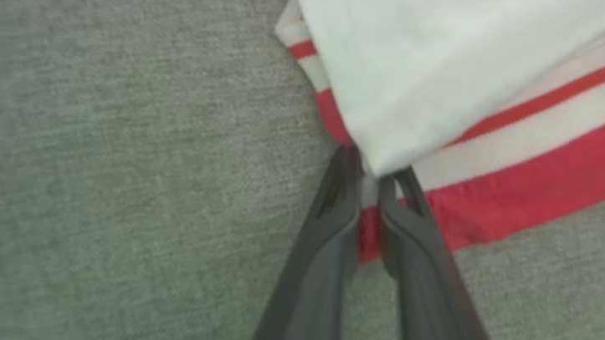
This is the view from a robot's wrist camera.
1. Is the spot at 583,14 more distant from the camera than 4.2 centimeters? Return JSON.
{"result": true}
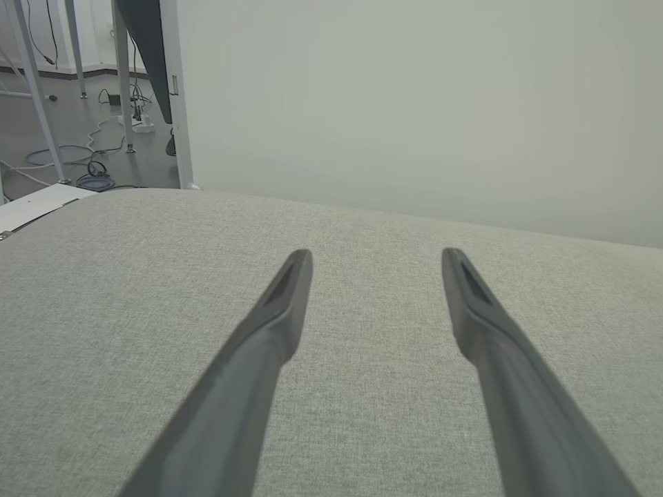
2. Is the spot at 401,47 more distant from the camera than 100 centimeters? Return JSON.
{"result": false}
